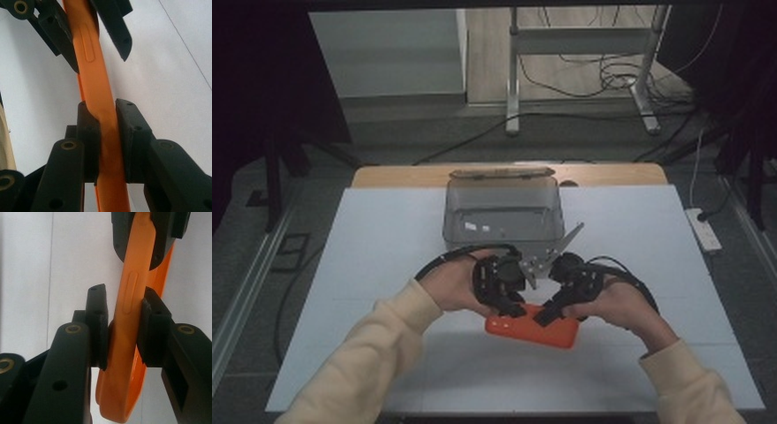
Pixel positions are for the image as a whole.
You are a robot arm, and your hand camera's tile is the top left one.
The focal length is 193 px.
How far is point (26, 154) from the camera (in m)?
0.207
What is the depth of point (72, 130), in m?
0.086
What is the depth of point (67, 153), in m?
0.064
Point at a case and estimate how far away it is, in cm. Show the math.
Pixel: (99, 88)
Opposite edges: (86, 107), (114, 102)
Apparent span = √((114 − 86)² + (107 − 102)²) = 28 px
Actual span ≈ 1.2 cm
Distance = focal length × actual span ÷ apparent span = 193 × 1.2 ÷ 28 = 8.3 cm
